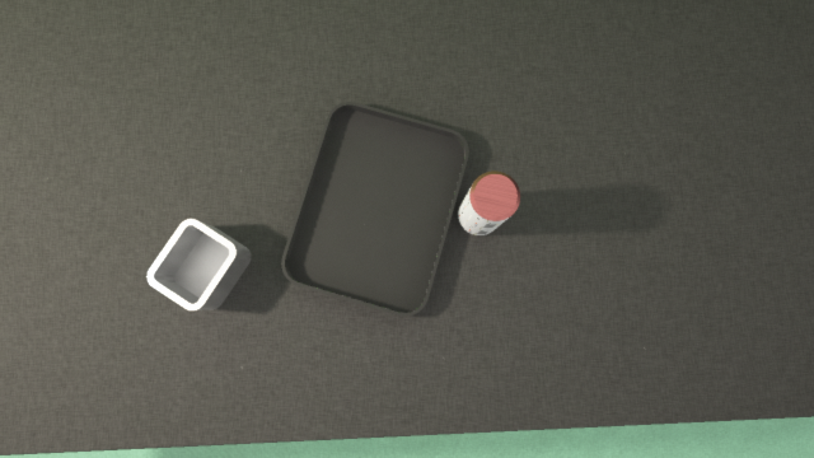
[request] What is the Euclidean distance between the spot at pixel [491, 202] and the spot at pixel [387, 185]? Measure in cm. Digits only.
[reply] 17.8
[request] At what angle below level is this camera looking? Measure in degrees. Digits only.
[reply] 82
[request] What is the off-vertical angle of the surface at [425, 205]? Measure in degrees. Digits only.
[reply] 90
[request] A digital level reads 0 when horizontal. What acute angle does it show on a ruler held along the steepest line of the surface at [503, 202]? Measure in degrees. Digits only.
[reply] 0
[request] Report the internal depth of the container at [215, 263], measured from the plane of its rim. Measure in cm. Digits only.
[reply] 5.5
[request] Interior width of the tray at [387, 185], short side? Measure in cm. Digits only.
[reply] 17.7
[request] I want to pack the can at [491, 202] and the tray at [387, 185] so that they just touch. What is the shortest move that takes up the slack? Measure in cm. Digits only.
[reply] 0.7
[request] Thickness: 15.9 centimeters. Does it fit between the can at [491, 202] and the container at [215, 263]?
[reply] Yes.
